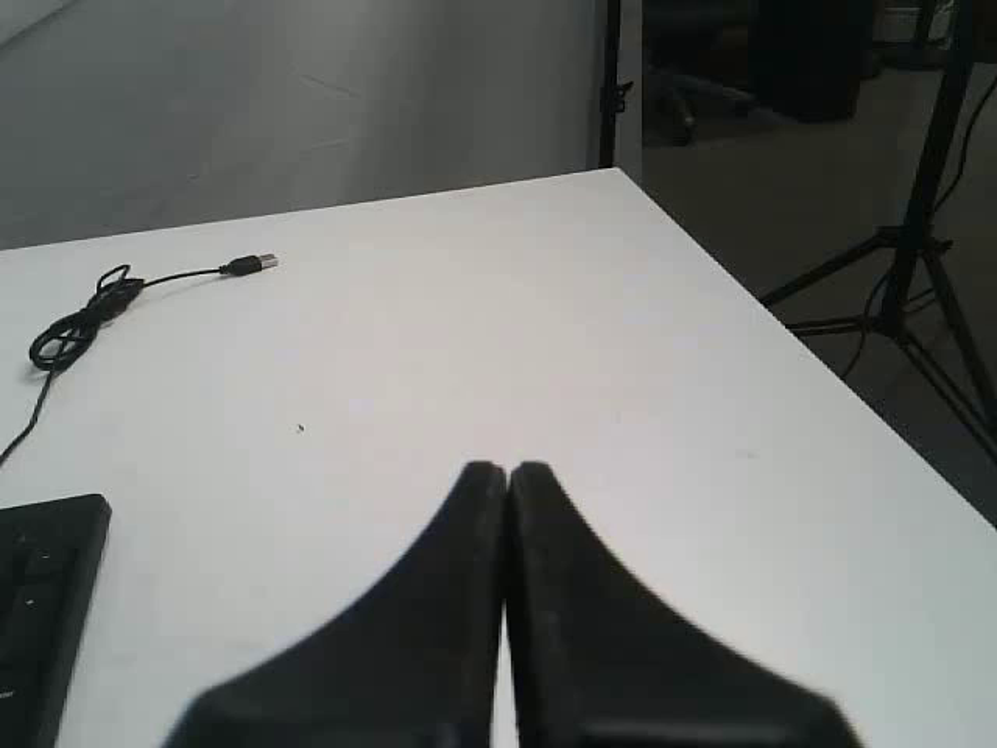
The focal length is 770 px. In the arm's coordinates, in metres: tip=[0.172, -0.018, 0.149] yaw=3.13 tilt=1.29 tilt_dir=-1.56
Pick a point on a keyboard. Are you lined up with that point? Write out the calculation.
Keyboard: pixel (53, 538)
Spot straight below the gripper: below the picture
Gap right in the picture ≈ -0.189 m
Gap up in the picture ≈ 0.129 m
Picture right, in the arm's axes = (cos(yaw), sin(yaw)) = (cos(3.13), sin(3.13)) = (-1.000, 0.012)
Picture up, in the arm's axes = (-sin(yaw), cos(yaw)) = (-0.012, -1.000)
Move = gap right × picture right + gap up × picture up = -0.189 × (-1.000, 0.012) + 0.129 × (-0.012, -1.000) = (0.187, -0.131) m
New position = tip + move = (0.172, -0.018) + (0.187, -0.131) = (0.359, -0.149) m
Distance to move = √(0.187² + (-0.131)²) = 0.228 m
Lined up (within 0.02 m)? 0.228 ≥ 0.02, so no
